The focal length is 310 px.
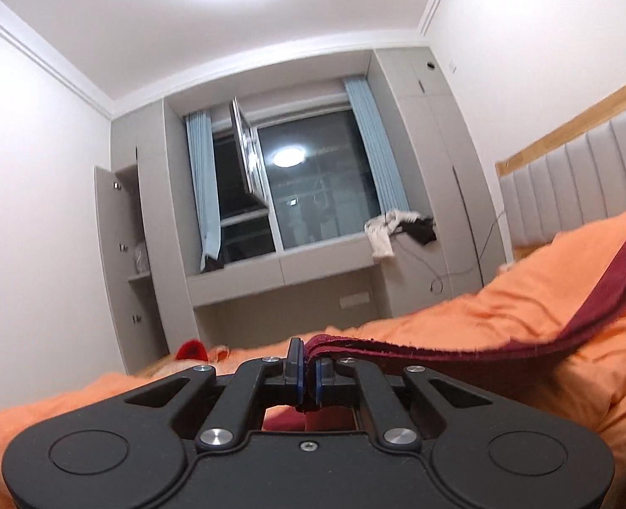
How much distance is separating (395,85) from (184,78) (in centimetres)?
182.0

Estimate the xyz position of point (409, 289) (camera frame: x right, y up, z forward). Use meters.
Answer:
(0.677, -0.242, 2.123)

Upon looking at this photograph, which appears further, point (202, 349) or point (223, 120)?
point (223, 120)

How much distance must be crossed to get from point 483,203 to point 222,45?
2497 millimetres

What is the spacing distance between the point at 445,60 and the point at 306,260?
6.893 feet

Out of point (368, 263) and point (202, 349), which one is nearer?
point (202, 349)

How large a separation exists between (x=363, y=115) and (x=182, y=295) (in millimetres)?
2238

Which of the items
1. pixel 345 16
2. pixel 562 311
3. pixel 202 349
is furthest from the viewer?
pixel 345 16

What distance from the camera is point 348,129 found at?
3.126 metres

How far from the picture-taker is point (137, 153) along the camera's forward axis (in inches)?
88.48

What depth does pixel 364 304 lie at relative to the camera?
2659mm

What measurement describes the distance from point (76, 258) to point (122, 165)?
0.971 m

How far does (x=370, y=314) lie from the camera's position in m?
2.644

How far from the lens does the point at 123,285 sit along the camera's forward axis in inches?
83.73

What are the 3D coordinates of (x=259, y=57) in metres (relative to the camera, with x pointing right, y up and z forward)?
(-0.453, 1.714, 2.301)

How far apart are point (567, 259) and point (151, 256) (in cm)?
247.7

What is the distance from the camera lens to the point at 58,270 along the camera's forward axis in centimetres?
146.5

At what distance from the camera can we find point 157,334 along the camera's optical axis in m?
2.409

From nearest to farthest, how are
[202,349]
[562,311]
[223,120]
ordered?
[562,311], [202,349], [223,120]

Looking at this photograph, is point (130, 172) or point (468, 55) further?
point (130, 172)

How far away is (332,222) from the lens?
3.051 meters

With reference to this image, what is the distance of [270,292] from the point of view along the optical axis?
2.669 m

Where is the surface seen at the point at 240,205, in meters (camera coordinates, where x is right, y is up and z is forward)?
(-0.696, 0.476, 2.951)
